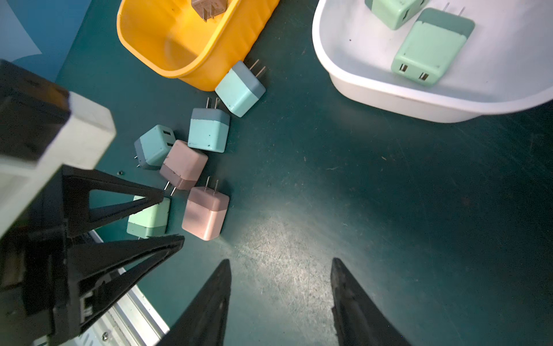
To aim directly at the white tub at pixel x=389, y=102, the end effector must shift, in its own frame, up.
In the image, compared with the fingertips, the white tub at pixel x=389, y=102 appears higher.
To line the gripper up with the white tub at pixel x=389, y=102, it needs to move 89mm to the right.
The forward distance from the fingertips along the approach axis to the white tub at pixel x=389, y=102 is 106mm.
